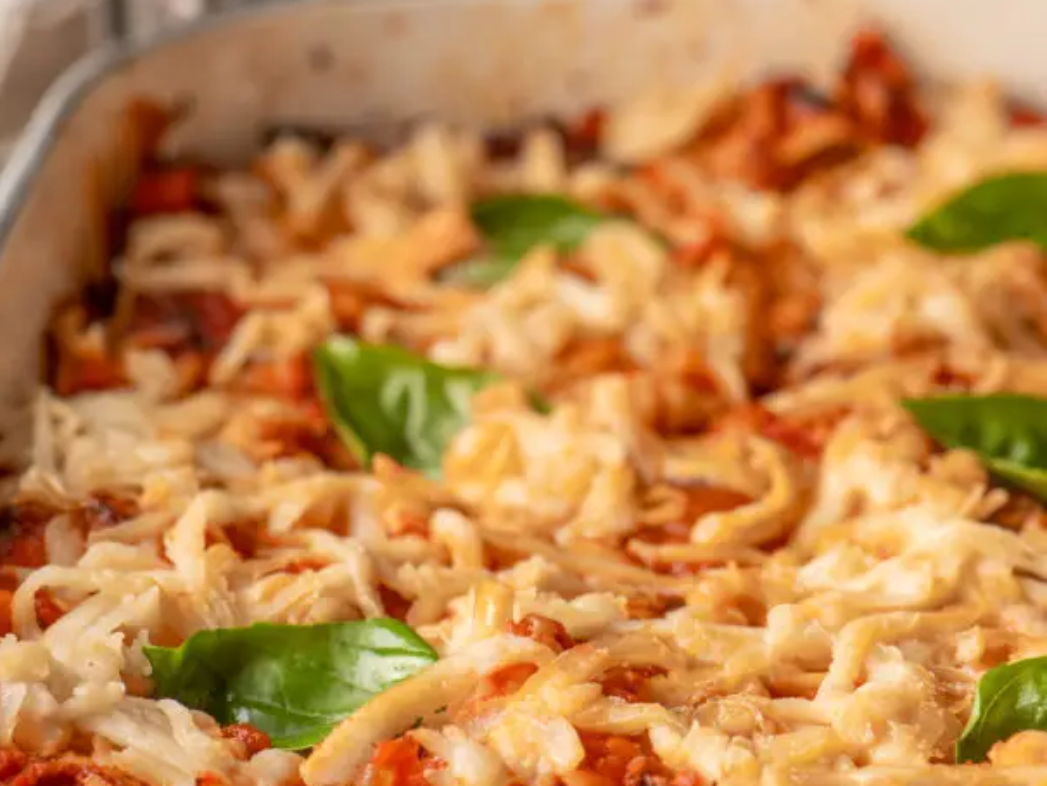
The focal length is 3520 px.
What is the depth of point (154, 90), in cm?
67.3
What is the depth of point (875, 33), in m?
0.693
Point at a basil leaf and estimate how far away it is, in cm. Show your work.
Pixel: (287, 672)
Endpoints: (156, 683), (436, 659)
Apparent span = √((436 − 156)² + (683 − 659)²) = 281 px
Real span ≈ 4.0 cm
Distance from the camera = focal length × real span / apparent span = 3520 × 4.0 / 281 = 50.1 cm
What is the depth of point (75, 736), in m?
0.494
